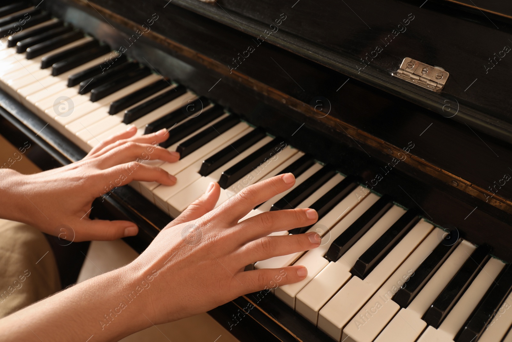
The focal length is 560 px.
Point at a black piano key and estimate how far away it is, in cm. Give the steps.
Location: (457, 286)
Endpoints: (428, 324), (487, 245)
Span in the image = √((487 − 428)² + (324 − 245)²) = 99 px
Real span ≈ 8.4 cm
Distance = focal length × real span / span in the image = 560 × 8.4 / 99 = 47.5 cm
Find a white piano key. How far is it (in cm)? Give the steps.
Location: (344, 263)
Endpoints: (303, 316), (378, 197)
Span in the image = √((378 − 303)² + (316 − 197)²) = 141 px
Real span ≈ 12.3 cm
Distance = focal length × real span / span in the image = 560 × 12.3 / 141 = 48.9 cm
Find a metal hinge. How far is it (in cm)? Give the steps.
Location: (422, 74)
Endpoints: (400, 67), (445, 81)
Span in the image = √((445 − 400)² + (81 − 67)²) = 47 px
Real span ≈ 4.1 cm
Distance = focal length × real span / span in the image = 560 × 4.1 / 47 = 48.9 cm
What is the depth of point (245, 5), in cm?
57.8
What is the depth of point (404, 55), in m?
0.49
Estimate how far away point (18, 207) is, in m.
0.57
